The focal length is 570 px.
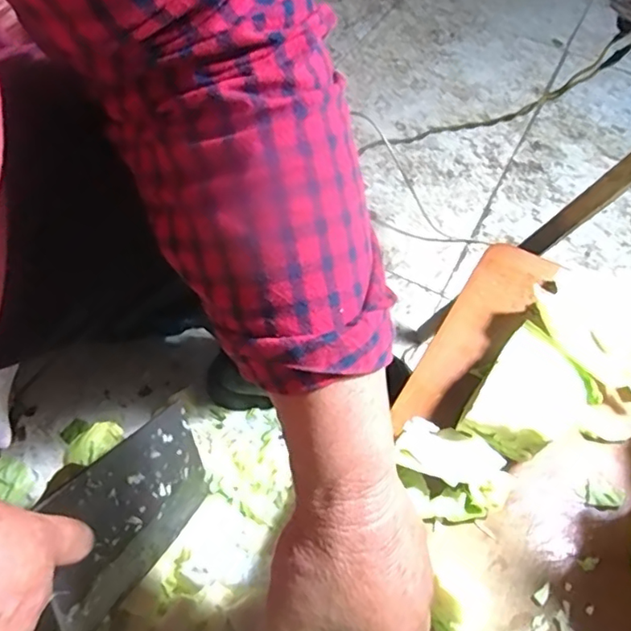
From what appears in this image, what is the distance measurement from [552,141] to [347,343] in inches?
37.11

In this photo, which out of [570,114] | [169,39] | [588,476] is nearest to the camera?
[169,39]

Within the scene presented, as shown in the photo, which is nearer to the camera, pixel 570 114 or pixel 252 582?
pixel 252 582

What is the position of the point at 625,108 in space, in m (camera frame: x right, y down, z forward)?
(0.601, -0.402, 1.101)

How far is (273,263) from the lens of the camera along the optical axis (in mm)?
232

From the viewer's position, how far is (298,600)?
25.6 centimetres

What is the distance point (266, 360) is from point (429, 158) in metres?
0.81

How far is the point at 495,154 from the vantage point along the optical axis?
0.99 m

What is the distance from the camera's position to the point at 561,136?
102.5 centimetres

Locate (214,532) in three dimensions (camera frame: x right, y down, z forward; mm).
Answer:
(-78, 168, 441)

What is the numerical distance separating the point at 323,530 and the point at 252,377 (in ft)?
0.25

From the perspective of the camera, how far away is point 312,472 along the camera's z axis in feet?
0.83

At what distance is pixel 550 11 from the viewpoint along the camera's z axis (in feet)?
4.07

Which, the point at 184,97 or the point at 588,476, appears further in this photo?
the point at 588,476

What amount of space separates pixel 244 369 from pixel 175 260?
59mm

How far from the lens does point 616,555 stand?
361 mm

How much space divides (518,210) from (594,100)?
36.0 cm

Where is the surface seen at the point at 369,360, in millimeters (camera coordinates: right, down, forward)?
(23, 20, 245)

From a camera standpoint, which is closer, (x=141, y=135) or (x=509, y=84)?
(x=141, y=135)

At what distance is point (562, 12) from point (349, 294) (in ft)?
4.32

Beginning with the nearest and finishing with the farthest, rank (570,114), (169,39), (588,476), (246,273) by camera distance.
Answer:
(169,39), (246,273), (588,476), (570,114)

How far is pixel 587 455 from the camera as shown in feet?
1.33
